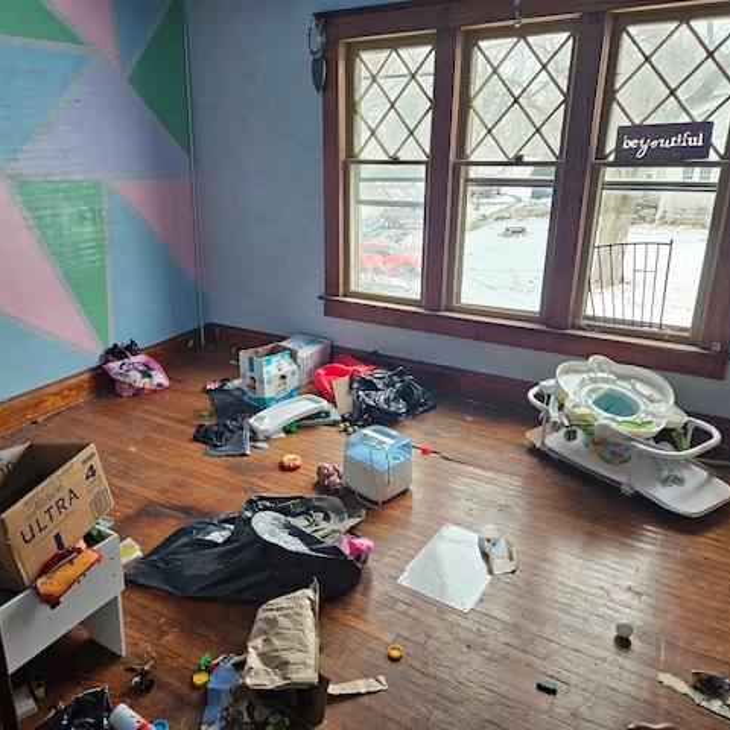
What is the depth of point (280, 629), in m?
1.913
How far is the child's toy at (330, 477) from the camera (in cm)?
298.0
